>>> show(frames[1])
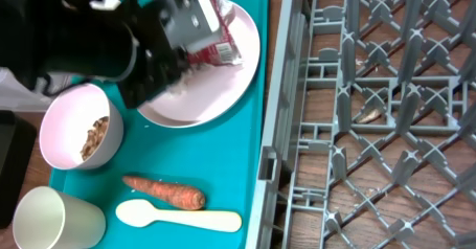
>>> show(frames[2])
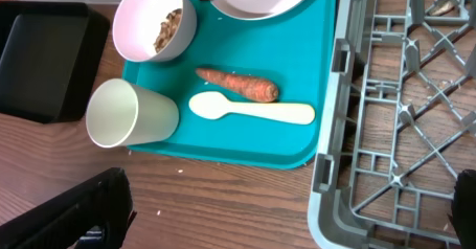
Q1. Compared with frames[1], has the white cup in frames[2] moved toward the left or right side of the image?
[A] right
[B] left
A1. A

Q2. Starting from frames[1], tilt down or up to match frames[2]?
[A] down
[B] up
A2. A

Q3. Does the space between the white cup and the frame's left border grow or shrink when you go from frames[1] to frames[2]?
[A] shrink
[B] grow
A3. B

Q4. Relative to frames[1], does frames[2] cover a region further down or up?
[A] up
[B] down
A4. B

